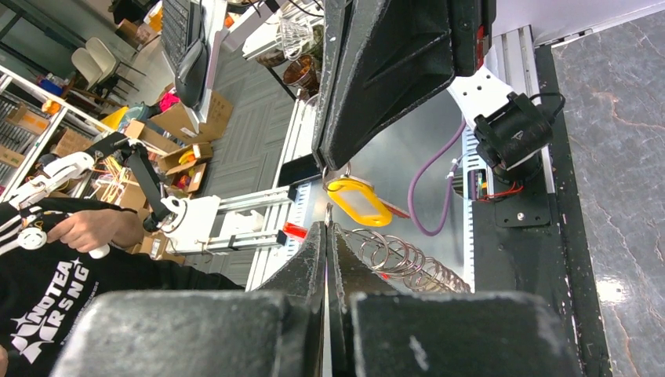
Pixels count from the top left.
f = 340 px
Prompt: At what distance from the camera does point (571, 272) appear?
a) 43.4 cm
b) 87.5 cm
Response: a

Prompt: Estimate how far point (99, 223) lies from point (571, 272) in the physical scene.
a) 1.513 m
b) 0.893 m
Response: b

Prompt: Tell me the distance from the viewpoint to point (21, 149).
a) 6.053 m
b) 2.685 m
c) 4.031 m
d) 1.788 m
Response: b

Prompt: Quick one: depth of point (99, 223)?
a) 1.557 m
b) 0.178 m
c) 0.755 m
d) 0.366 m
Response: c

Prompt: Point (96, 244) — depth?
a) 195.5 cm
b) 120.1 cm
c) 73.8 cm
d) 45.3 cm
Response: c

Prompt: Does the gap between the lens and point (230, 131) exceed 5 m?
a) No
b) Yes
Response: a

